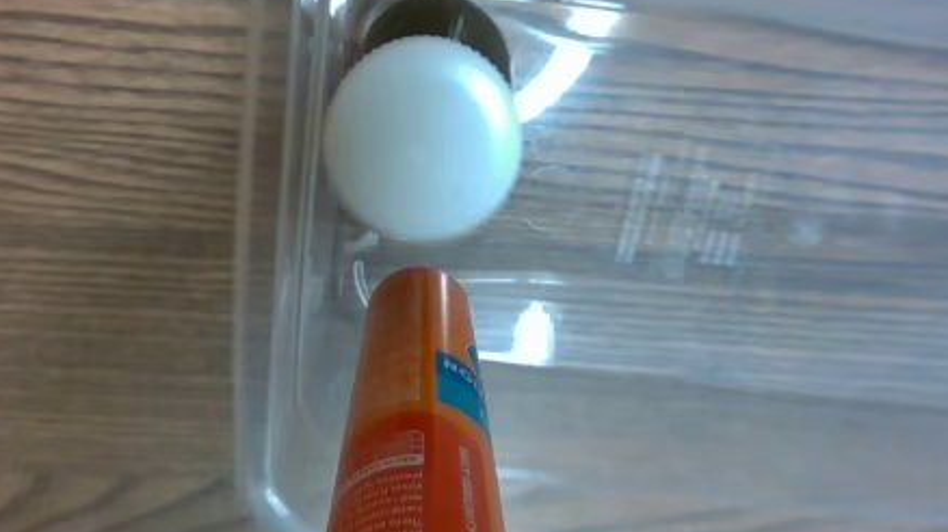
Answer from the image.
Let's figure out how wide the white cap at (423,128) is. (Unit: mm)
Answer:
28
